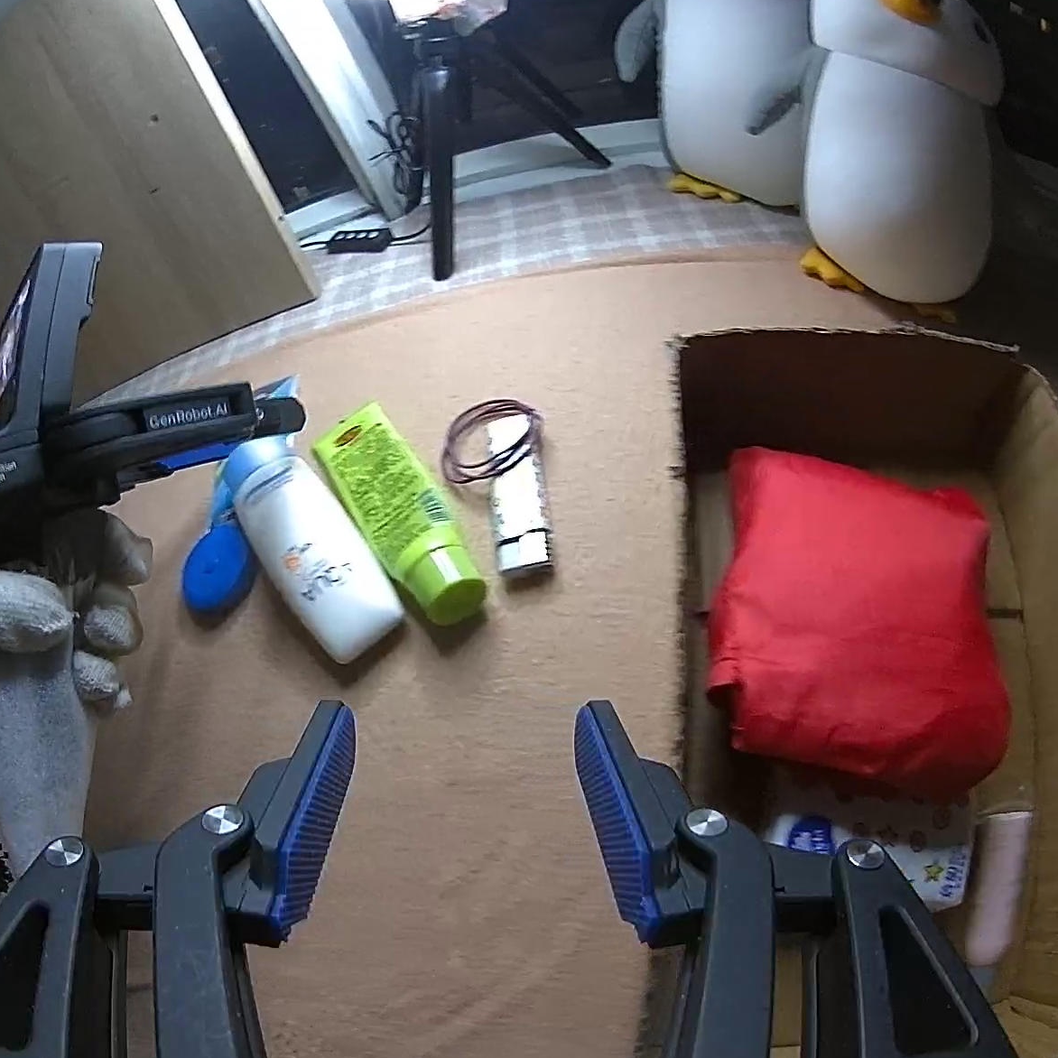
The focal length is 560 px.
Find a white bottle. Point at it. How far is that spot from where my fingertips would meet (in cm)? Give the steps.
Where the fingertips would meet: pixel (467, 725), depth ≈ 12.9 cm
White bottle: pixel (316, 557), depth ≈ 24.7 cm
Ahead = object depth − fingertip depth = 24.7 − 12.9 = 11.8 cm
Right of the fingertips ≈ -6.7 cm
Down from the fingertips ≈ -4.3 cm
Total distance = √(ahead² + right² + down²) = √(11.8² + (-6.7)² + (-4.3)²) = 14.2 cm
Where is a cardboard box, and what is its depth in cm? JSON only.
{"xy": [913, 406], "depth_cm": 17.1}
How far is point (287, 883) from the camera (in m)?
0.068
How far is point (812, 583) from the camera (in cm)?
14.2
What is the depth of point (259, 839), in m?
0.072
